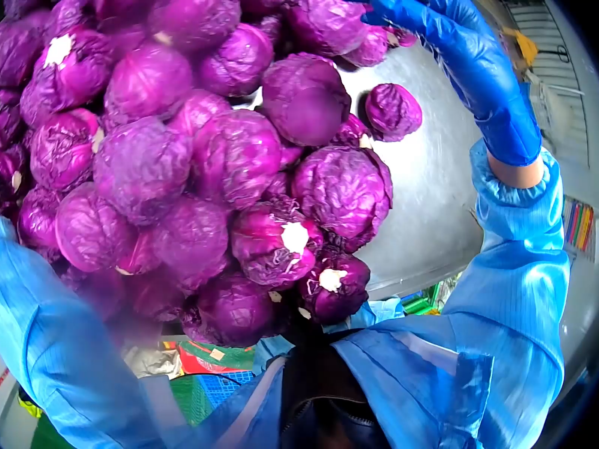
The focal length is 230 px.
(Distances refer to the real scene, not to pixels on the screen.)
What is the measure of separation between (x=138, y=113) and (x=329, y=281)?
0.311m

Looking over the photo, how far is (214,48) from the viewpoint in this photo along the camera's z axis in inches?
7.94

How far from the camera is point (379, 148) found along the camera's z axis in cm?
45.3

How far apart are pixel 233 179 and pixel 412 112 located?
0.329m

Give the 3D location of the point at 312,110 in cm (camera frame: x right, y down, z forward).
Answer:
(1.5, -11.8, 21.9)

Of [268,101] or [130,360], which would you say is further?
[130,360]

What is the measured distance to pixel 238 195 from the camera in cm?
23.5

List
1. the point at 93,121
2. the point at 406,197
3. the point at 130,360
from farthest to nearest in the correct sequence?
the point at 130,360 → the point at 406,197 → the point at 93,121

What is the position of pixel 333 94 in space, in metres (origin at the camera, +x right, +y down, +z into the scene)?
(0.039, -0.137, 0.215)

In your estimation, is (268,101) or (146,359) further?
(146,359)

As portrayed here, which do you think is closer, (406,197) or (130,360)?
(406,197)

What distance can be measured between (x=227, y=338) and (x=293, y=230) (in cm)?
17.4

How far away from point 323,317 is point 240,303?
12.5 centimetres

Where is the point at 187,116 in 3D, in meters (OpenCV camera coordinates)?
(-0.141, -0.141, 0.249)

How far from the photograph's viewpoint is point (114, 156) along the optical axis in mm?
153

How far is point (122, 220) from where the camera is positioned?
0.203m

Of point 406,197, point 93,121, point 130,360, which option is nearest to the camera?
point 93,121

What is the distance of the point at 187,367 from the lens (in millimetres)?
1085

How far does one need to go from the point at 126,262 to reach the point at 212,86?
0.928 feet

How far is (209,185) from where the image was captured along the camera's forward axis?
0.719 ft

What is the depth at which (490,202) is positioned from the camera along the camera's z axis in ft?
0.576

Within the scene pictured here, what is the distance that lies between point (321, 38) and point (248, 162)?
0.646 ft

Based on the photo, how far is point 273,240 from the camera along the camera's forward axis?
25.1cm
